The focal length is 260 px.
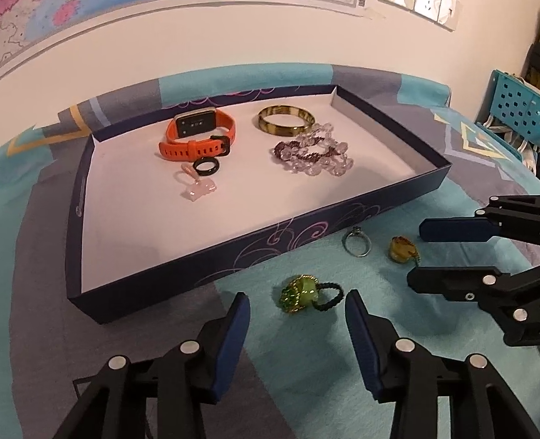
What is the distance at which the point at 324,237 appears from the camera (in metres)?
0.163

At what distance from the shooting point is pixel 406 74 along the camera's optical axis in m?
0.407

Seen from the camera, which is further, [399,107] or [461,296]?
[399,107]

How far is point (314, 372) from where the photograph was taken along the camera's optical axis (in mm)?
106

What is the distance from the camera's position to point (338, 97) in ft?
0.972

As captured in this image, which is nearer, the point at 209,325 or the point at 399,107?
the point at 209,325

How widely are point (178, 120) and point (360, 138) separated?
0.616 feet

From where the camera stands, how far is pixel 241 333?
0.101 metres

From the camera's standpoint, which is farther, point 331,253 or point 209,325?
point 331,253

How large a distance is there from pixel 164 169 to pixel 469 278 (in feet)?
0.751

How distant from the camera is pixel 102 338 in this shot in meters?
0.108

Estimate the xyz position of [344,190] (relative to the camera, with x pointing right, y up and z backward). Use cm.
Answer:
(5.8, 2.3, -19.4)

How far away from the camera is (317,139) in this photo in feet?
0.781

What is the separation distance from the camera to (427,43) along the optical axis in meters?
0.364

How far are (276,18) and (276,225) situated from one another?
1.032 ft

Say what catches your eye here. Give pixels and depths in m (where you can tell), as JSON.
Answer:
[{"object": "black ring", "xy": [207, 168]}, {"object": "teal-and-grey patterned cloth", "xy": [337, 401], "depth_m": 0.095}, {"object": "orange rubber-strapped smartwatch", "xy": [196, 137]}, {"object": "white floor", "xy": [201, 223], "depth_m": 0.164}, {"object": "pale pink charm", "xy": [196, 187], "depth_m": 0.186}, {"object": "thin silver ring", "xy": [357, 244]}]

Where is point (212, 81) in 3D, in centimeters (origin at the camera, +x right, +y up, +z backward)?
(-7.6, 17.5, -28.8)

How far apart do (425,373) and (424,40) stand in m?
0.580
